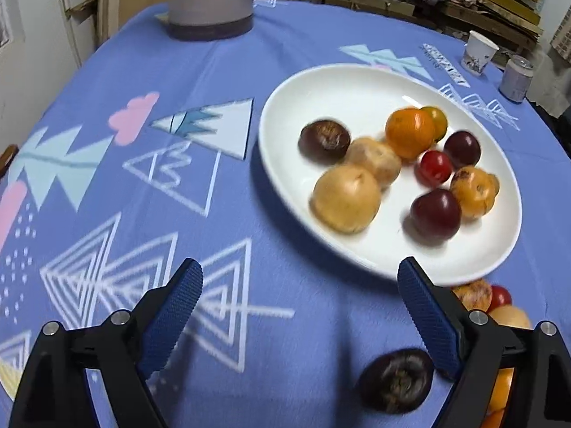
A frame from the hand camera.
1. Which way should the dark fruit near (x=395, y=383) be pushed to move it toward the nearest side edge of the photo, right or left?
right
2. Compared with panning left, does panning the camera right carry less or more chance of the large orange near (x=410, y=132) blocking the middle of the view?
more
